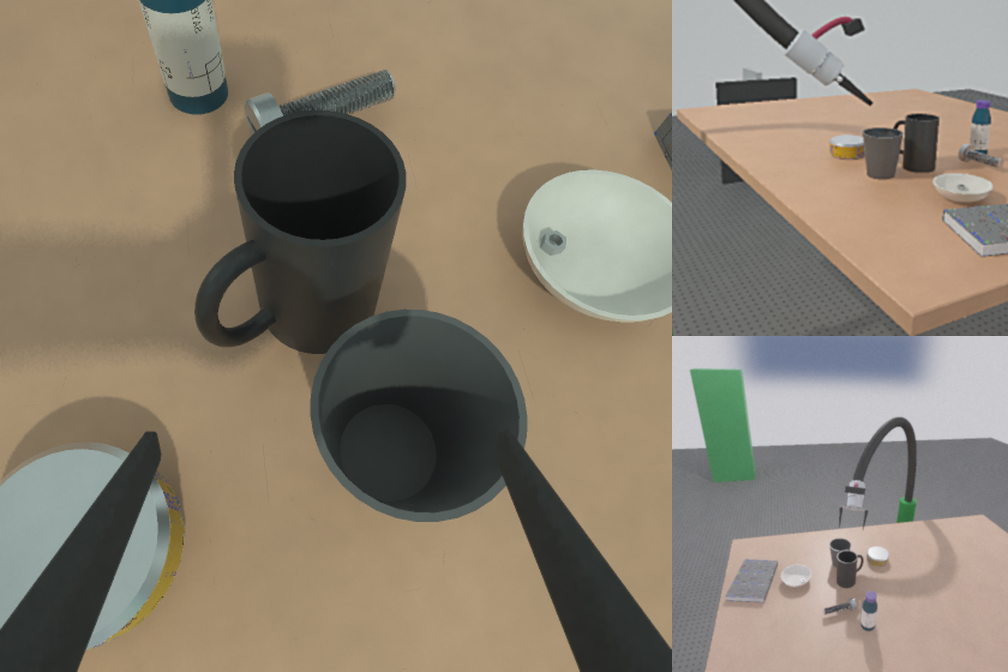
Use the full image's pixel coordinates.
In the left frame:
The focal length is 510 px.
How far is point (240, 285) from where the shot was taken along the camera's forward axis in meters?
0.305

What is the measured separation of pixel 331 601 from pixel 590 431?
16.3cm

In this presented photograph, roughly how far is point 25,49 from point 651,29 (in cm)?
48.7

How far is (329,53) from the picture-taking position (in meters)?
0.388

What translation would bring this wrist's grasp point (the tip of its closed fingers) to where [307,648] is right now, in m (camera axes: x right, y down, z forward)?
(-0.011, 0.115, 0.106)

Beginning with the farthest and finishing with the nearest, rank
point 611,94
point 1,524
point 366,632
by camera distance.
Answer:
point 611,94 → point 366,632 → point 1,524

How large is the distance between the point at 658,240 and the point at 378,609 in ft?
0.884

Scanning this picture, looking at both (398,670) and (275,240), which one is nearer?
(275,240)

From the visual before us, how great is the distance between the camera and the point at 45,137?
343 mm

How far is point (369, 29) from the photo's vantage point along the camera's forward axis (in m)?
0.400

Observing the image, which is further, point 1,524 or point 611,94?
point 611,94

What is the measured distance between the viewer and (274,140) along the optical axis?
21.9cm

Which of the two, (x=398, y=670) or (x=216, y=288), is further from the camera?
(x=398, y=670)

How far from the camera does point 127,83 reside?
1.202ft

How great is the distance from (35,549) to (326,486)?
0.424 ft

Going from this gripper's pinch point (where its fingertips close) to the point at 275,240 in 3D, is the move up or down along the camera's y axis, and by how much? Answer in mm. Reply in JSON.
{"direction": "up", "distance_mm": 63}

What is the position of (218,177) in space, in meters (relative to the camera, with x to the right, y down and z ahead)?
(-0.077, -0.104, 0.336)

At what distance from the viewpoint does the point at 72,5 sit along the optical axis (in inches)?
15.63

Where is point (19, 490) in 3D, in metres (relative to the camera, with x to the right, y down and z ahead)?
(-0.137, 0.066, 0.220)

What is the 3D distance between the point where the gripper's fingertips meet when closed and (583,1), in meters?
0.475

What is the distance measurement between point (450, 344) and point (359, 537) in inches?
4.30

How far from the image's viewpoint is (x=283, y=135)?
22.0 centimetres

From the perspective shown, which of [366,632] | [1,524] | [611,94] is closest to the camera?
[1,524]

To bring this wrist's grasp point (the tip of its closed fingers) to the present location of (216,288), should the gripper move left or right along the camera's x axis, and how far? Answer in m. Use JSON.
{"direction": "left", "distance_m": 0.046}

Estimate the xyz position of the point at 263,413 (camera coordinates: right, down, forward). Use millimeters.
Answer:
(-39, 42, 274)

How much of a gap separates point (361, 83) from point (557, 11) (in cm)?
20.8

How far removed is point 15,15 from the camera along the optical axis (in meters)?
0.390
